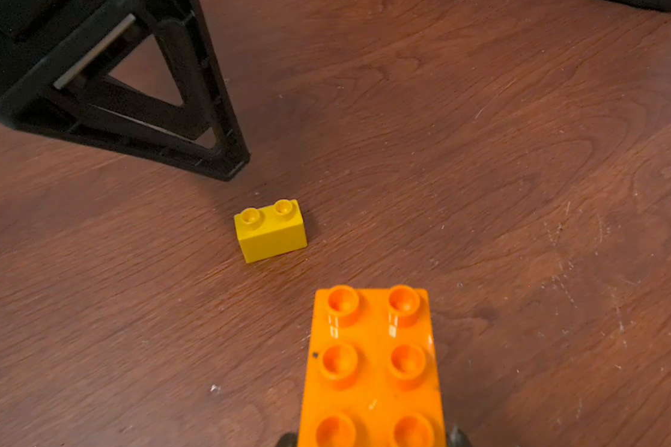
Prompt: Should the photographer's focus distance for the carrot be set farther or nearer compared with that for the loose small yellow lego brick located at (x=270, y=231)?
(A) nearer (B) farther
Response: A

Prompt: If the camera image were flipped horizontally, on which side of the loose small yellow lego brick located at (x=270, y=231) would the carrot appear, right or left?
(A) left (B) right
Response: A

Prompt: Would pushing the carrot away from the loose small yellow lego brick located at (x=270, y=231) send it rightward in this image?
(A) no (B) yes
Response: B

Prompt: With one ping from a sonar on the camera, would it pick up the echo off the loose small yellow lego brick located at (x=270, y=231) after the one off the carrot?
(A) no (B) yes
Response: B

